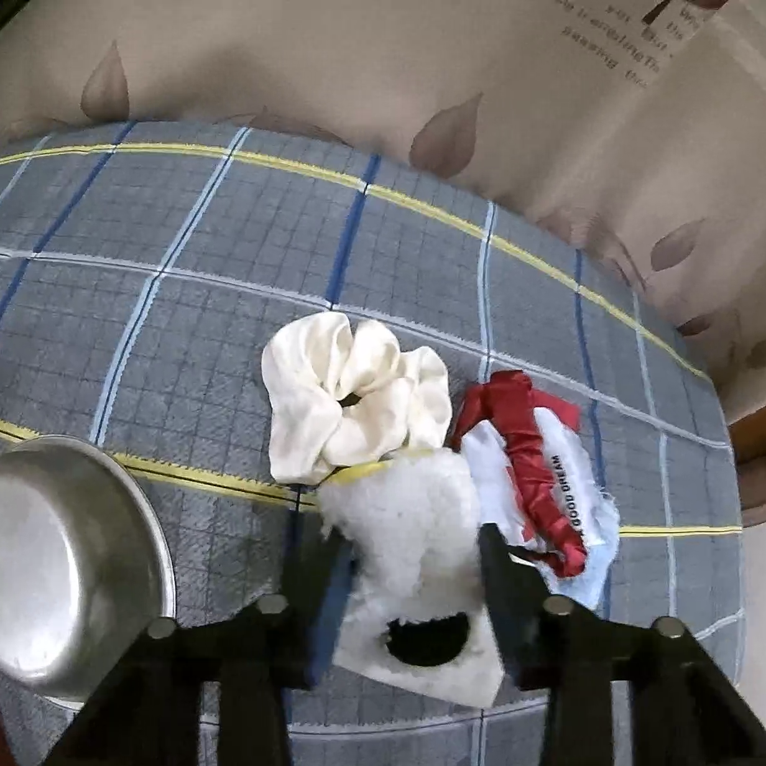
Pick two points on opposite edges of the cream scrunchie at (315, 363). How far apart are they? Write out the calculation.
Physical size ~ 8.6 cm
Edge pixels: (270, 402), (448, 386)
Size in pixels = sqrt((448 - 270)**2 + (402 - 386)**2) = 179 px
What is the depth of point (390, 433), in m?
0.160
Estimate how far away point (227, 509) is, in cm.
15.1
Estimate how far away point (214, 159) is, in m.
0.192
